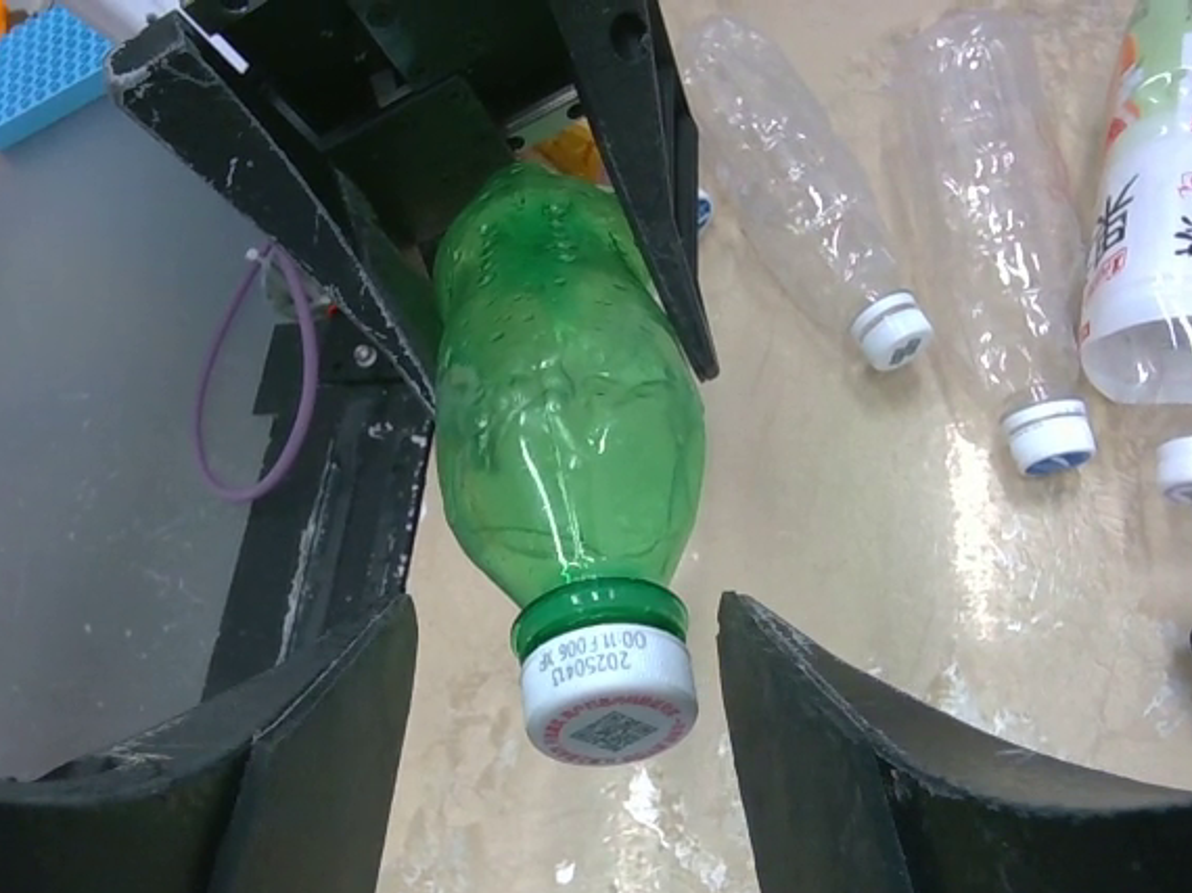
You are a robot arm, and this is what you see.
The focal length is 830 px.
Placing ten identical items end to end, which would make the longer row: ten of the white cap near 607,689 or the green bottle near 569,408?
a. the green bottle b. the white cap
a. the green bottle

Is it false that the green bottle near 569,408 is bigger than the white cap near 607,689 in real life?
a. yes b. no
b. no

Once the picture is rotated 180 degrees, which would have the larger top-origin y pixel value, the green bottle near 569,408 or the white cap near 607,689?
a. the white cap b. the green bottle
b. the green bottle

